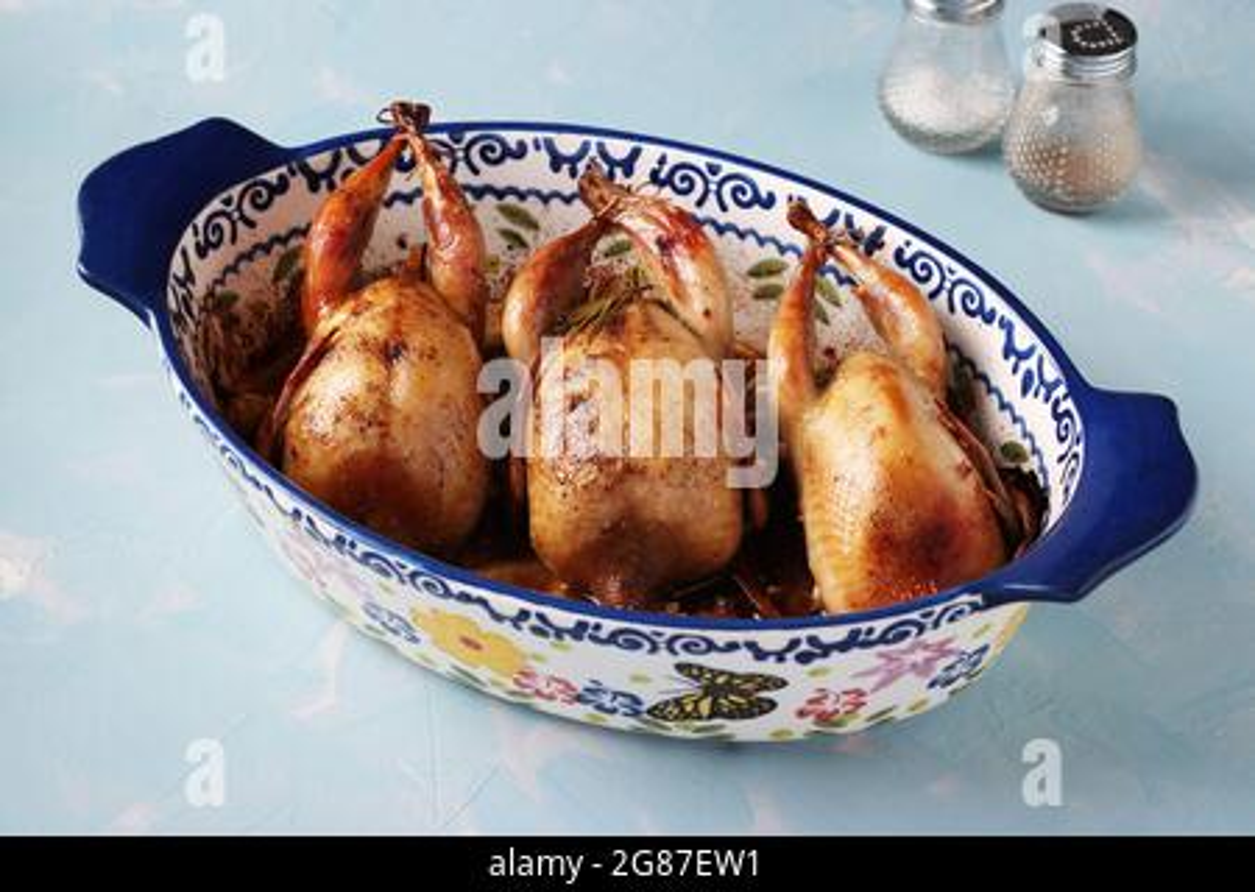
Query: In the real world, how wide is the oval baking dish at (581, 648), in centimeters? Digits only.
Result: 17
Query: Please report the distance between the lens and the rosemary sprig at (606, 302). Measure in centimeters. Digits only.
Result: 93
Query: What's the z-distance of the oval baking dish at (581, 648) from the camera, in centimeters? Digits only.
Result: 85
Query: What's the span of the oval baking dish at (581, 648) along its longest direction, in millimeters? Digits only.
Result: 313
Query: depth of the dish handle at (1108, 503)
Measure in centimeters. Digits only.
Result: 85
